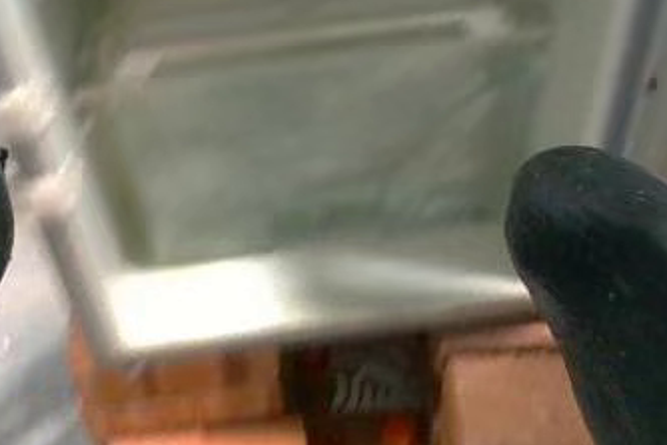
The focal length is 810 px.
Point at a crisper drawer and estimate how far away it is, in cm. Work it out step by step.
Location: (296, 146)
Endpoints: (109, 173), (527, 120)
Apparent span = √((527 − 109)² + (173 − 120)²) = 421 px
Actual span ≈ 36.7 cm
Depth = focal length × actual span / apparent span = 810 × 36.7 / 421 = 70.6 cm
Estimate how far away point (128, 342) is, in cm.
73.1
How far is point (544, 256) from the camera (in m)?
0.09
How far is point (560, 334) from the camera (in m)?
0.09
